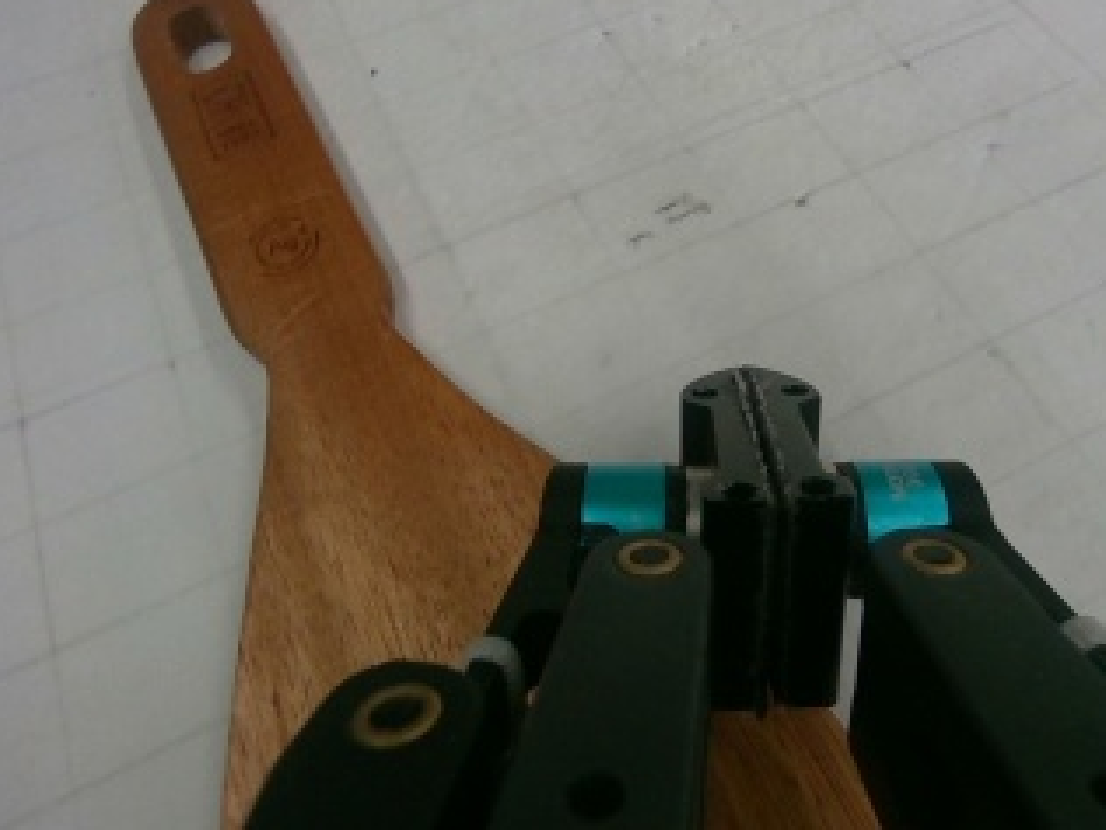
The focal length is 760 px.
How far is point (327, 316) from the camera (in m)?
0.122
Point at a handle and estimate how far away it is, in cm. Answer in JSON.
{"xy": [285, 243], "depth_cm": 12.8}
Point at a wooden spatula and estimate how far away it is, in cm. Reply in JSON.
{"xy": [400, 502], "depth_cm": 10.8}
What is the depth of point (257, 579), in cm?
10.4
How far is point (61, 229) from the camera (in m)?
0.134
